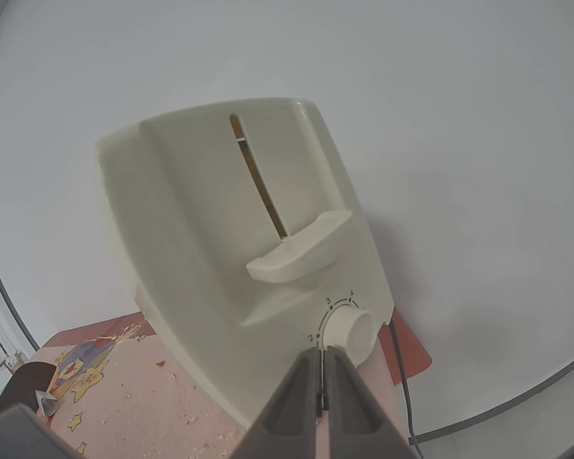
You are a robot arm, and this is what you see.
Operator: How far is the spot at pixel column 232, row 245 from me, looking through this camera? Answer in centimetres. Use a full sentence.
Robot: From the lens, the spot at pixel column 232, row 245 is about 8.2 cm away.
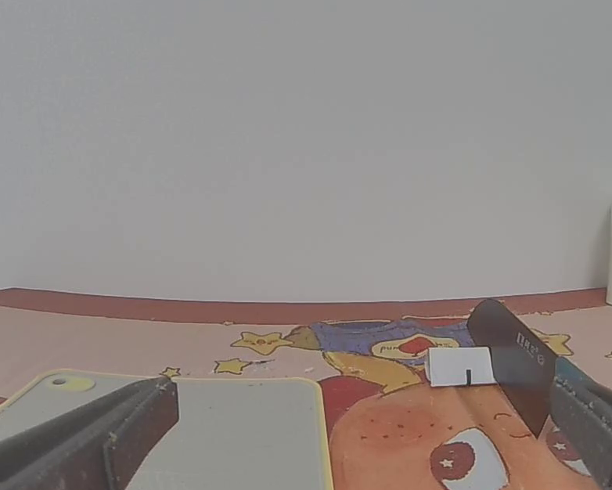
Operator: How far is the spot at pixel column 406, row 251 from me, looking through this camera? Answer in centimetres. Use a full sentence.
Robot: From the lens, the spot at pixel column 406, row 251 is about 59.8 cm away.
